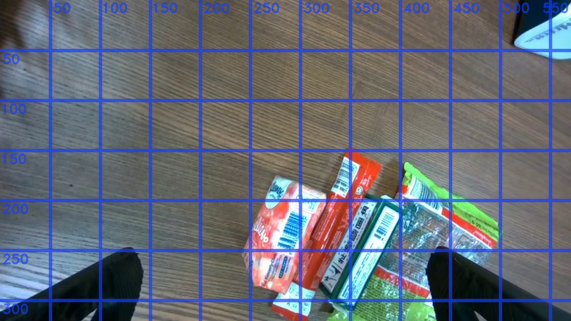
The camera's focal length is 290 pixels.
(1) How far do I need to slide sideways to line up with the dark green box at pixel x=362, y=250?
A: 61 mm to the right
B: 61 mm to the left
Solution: A
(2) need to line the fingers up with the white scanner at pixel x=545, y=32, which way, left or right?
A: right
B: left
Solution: A
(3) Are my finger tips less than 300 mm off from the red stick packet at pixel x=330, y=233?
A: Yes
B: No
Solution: A
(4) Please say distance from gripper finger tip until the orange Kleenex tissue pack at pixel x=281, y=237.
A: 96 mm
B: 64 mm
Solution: A
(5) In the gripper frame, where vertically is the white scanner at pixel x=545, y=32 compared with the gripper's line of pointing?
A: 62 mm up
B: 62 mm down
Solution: A
